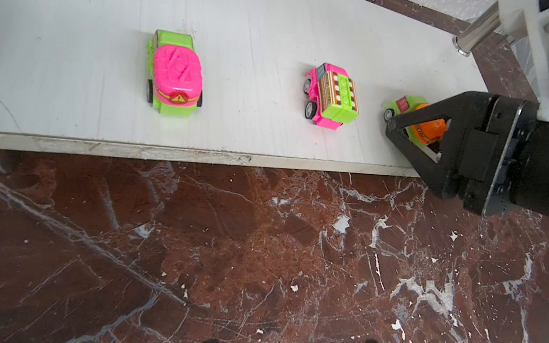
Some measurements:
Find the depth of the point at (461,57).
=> 38.6 cm
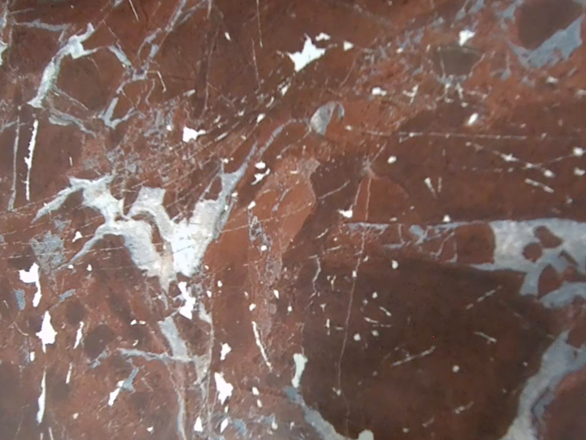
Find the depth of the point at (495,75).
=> 12.6 cm
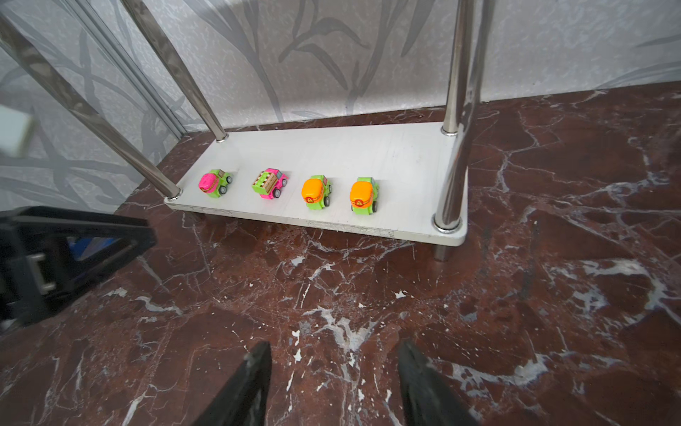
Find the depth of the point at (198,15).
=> 53.7 cm
